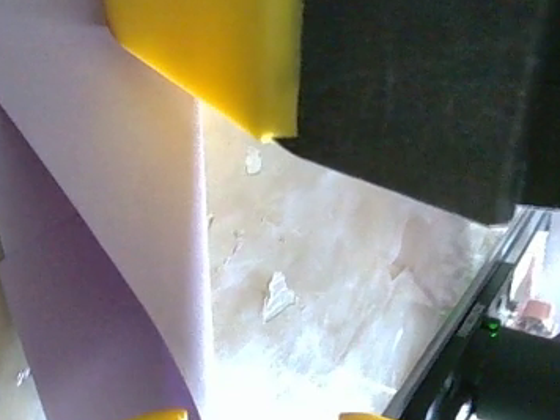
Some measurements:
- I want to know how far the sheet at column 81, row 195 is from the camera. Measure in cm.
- 10.1 cm.
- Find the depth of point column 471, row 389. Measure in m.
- Roughly 0.365 m from the viewpoint.
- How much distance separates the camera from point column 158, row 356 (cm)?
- Somewhere near 12.1 cm.
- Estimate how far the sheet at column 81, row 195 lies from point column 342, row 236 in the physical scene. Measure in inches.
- Around 4.5 in.
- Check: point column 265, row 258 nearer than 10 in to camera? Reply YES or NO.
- YES
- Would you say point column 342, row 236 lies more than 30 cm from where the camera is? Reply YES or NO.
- NO
